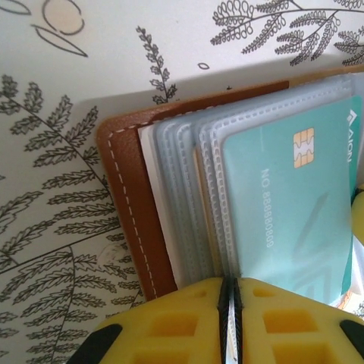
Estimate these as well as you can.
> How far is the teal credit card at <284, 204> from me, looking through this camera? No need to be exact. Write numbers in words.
eighty-nine millimetres
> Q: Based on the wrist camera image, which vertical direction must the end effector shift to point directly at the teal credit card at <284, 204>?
up
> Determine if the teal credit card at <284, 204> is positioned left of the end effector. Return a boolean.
false
